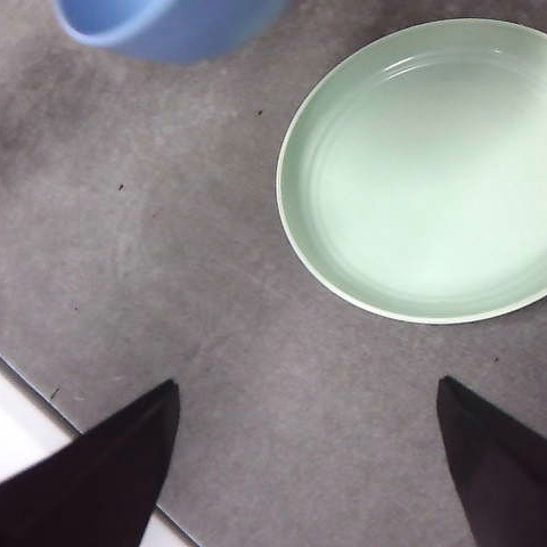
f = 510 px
Tell me which way, left or right, the TCP should go for the green plate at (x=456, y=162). Answer: Right
For a straight-on approach to the blue bowl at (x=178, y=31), what lateral and vertical repositioning does the gripper need first? Answer: Left by 0.057 m, up by 0.089 m
Along the approach direction, how far must the gripper still advance to reach the blue bowl? Answer: Around 0.143 m
How far forward of the tool tip is the green plate, along the tool axis? Answer: Around 0.222 m
How much up or down, in tool terms, separates the jaws' aim from the green plate? Answer: Up by 0.019 m
